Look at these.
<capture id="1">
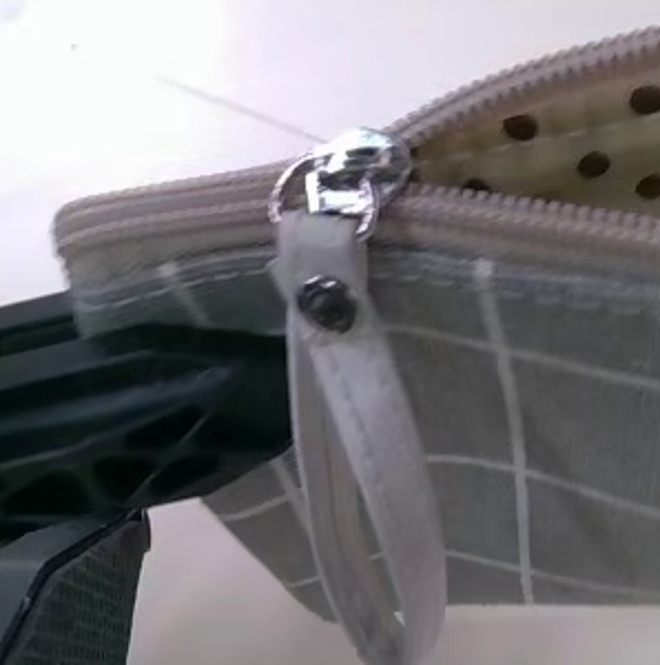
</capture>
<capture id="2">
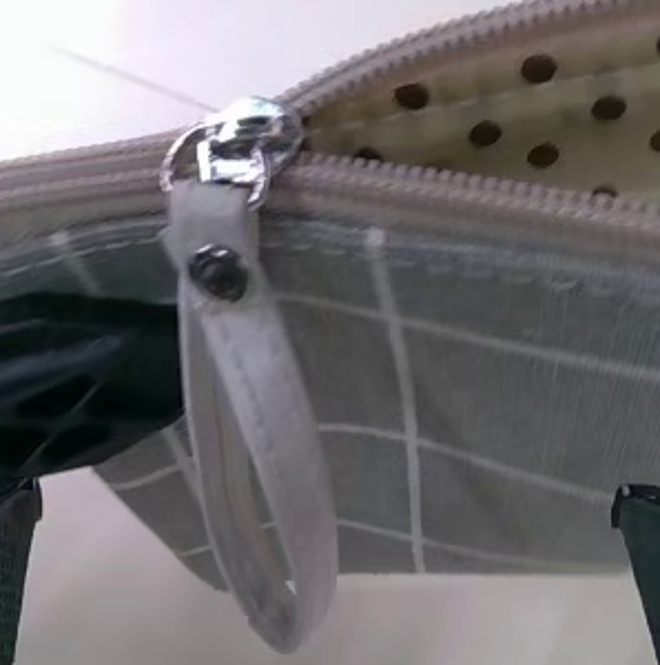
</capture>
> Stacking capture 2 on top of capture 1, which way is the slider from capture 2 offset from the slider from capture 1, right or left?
Left
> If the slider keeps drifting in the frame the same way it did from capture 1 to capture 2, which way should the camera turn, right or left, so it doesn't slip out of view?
Left
